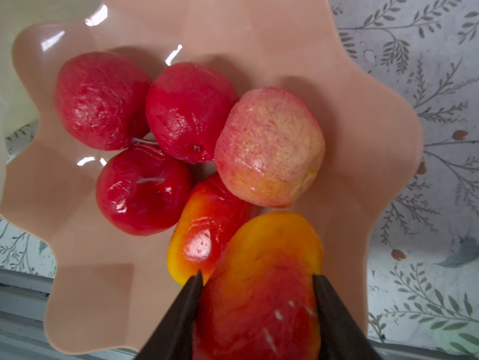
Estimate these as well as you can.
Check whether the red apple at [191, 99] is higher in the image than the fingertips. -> yes
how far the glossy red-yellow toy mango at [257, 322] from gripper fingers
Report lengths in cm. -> 2.5
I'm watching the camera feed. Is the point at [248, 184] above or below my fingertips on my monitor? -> above
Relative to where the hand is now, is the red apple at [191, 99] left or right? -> left
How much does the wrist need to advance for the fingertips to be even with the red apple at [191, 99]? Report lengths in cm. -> 6.6
